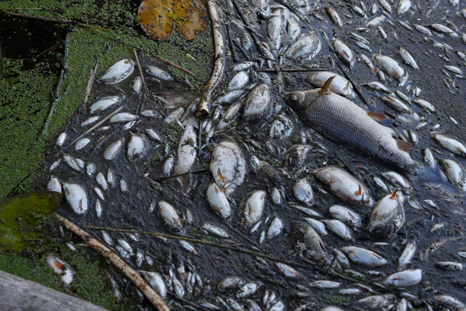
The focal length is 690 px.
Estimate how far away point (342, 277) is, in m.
1.40
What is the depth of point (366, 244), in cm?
145.0
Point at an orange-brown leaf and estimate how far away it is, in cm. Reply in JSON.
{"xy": [171, 14], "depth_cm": 174.8}
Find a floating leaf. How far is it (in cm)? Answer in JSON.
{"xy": [20, 222], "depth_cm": 139.2}
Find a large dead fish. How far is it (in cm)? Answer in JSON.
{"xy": [349, 124], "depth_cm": 156.0}
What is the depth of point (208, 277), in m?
1.36
